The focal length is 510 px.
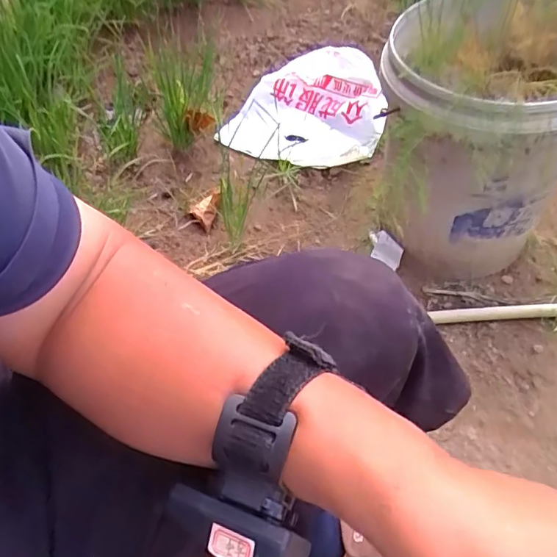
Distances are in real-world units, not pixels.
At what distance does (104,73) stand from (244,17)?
21.32 inches

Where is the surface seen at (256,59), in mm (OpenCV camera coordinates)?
(-62, -603, 1398)

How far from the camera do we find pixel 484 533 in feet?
0.634

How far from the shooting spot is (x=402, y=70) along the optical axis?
25.93 inches

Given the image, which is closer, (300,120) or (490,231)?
(490,231)

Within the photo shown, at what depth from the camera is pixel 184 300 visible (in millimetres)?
271

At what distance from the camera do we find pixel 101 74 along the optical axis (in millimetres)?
1223

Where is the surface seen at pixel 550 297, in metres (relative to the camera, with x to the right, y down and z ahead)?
(0.437, 0.031, 0.816)

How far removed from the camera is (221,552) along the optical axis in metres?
0.239

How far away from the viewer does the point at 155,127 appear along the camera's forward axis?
3.742 ft

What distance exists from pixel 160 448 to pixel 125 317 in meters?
0.074

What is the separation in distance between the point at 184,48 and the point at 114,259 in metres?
1.319

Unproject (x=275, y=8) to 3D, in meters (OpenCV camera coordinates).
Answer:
(-0.011, -0.861, 1.616)

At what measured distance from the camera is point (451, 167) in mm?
667

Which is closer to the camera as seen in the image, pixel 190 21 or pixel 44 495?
pixel 44 495

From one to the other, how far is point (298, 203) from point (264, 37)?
0.673m

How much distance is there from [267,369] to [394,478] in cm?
7.5

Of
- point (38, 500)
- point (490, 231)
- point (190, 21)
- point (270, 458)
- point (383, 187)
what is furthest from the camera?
point (190, 21)

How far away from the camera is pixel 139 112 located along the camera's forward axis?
3.810 ft

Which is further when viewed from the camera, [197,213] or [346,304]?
[197,213]

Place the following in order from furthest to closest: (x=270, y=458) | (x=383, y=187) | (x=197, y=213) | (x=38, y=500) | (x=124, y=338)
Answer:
(x=197, y=213) → (x=383, y=187) → (x=38, y=500) → (x=124, y=338) → (x=270, y=458)

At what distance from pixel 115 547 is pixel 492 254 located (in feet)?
2.295

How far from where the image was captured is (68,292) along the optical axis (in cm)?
26.0
